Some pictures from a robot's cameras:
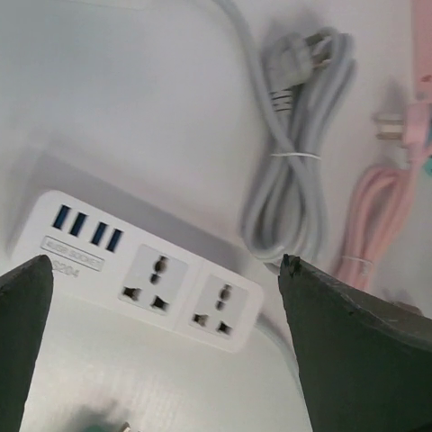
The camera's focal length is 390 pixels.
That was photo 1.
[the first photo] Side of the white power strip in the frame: left.
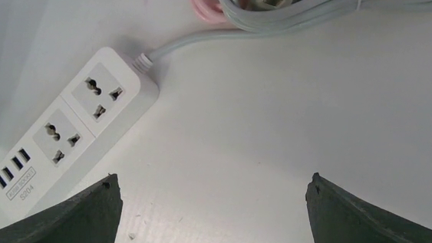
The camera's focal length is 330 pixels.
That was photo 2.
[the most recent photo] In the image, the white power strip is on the left.
